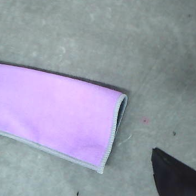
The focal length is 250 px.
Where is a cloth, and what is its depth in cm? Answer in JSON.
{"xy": [46, 112], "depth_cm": 37.3}
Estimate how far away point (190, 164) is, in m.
0.293
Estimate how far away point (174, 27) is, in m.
0.324
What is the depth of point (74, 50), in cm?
37.7
